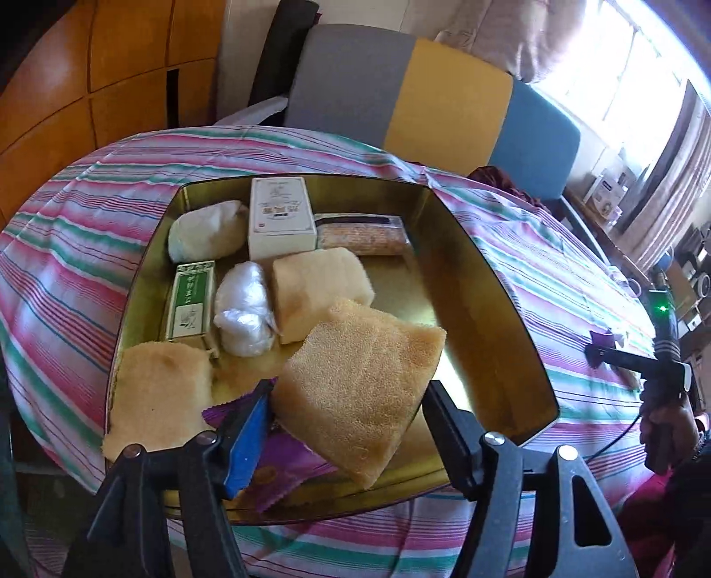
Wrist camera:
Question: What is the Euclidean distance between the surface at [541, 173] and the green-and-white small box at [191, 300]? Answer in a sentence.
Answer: The straight-line distance between the surface at [541, 173] and the green-and-white small box at [191, 300] is 46 in.

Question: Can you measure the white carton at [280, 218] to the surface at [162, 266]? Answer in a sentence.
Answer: The white carton at [280, 218] and the surface at [162, 266] are 4 in apart.

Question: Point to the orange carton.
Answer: I can't see the orange carton here.

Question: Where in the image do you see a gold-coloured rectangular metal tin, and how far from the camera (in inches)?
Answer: [484, 285], 9 in

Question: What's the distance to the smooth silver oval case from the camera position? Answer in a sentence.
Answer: This image doesn't seem to have a smooth silver oval case in it.

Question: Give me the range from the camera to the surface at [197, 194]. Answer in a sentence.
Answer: Measured from the camera, the surface at [197, 194] is 9 in away.

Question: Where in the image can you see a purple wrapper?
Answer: [284, 463]

